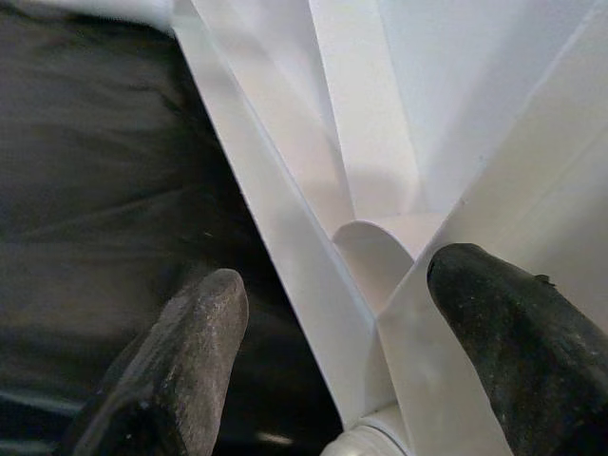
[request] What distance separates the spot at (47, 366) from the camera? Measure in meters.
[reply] approximately 0.165 m
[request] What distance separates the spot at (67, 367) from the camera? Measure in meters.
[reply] approximately 0.168 m
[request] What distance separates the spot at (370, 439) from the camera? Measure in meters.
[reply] approximately 0.122 m
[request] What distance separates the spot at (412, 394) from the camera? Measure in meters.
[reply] approximately 0.115 m
